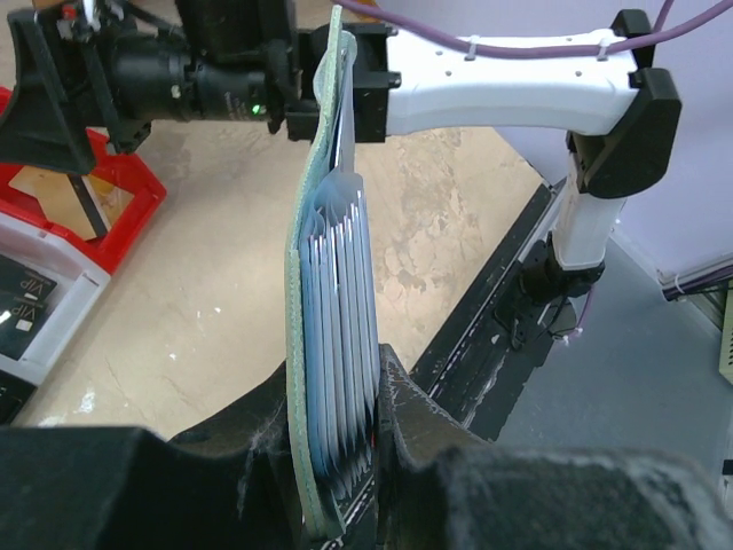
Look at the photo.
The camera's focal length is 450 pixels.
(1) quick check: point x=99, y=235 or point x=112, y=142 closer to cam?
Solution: Point x=112, y=142.
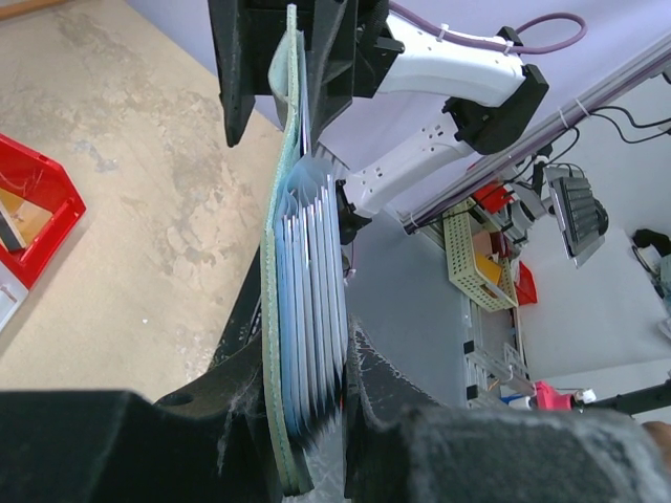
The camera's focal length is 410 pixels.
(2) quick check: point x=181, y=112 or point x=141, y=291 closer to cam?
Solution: Point x=141, y=291.
